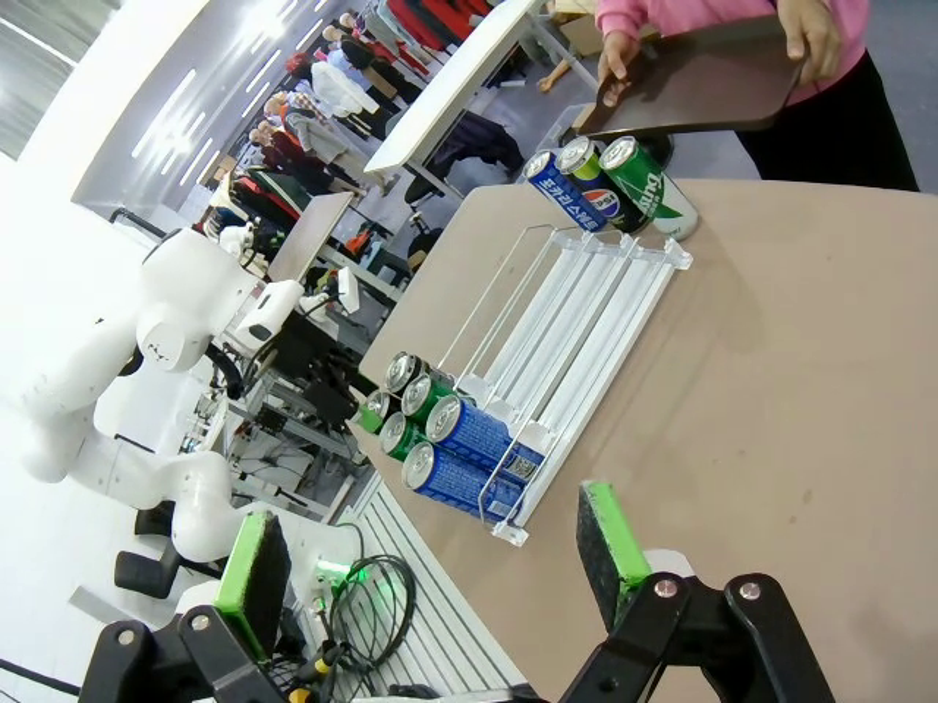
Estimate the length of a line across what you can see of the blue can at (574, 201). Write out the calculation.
Physical span ~ 14.1 cm
Endpoints: (531, 158), (603, 229)
Apparent span = sqrt((603 - 531)**2 + (229 - 158)**2) = 101 px
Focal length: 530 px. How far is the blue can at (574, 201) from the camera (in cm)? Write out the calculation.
Depth = focal length * physical span / apparent span = 530 * 14.1 / 101 = 74.0 cm
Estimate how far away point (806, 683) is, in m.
0.068
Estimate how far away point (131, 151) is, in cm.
383.1
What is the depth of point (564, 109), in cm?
318.7
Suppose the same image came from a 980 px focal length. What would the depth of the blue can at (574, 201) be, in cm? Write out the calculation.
Depth = focal length * physical span / apparent span = 980 * 14.1 / 101 = 136.8 cm
